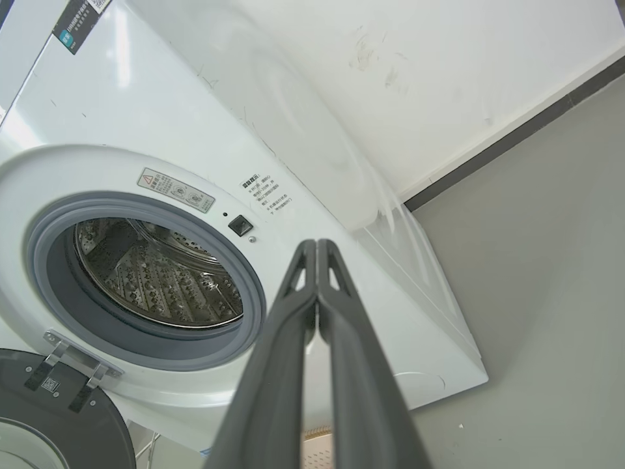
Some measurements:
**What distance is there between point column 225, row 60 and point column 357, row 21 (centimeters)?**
55.0 cm.

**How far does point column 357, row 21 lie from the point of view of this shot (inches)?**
29.8 in.

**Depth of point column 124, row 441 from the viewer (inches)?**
20.8 in.

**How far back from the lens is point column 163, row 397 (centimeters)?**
58.8 cm.

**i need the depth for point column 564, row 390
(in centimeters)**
45.4 cm.

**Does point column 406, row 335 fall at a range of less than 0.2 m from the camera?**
No.

